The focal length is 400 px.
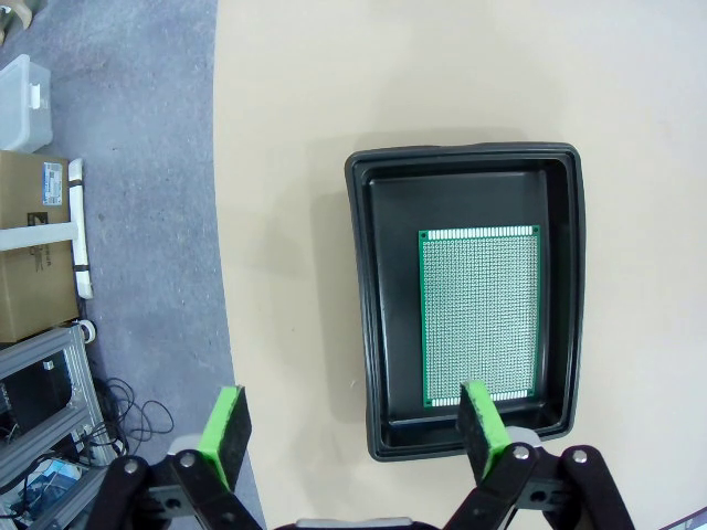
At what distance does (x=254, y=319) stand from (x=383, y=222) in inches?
4.16

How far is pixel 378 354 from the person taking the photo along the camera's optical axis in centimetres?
23.1

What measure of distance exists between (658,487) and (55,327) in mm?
1558

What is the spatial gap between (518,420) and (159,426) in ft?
4.601

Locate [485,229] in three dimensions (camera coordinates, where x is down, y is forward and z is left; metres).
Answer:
(-0.026, 0.239, -0.082)

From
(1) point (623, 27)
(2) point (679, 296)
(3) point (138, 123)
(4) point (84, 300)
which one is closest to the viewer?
(1) point (623, 27)

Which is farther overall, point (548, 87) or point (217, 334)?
point (217, 334)

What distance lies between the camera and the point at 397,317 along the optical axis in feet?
0.823

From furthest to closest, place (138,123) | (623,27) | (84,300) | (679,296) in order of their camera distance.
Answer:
(84,300), (138,123), (679,296), (623,27)

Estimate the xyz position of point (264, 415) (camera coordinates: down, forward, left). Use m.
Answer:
(0.105, 0.269, 0.065)

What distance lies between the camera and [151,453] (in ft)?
4.252

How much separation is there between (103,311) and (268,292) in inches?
50.15

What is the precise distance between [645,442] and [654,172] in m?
0.227

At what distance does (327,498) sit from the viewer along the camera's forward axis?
10.95 inches

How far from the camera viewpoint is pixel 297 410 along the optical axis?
266 millimetres

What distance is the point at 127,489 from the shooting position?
0.075m

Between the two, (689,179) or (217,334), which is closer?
(689,179)

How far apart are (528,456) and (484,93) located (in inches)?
8.48

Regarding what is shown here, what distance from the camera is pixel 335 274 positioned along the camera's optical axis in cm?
25.0

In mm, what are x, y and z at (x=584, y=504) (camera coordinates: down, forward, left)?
(56, 71, -55)

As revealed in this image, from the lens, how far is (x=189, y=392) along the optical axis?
4.042ft

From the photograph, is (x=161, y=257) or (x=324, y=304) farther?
(x=161, y=257)

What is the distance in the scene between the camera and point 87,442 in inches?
45.33
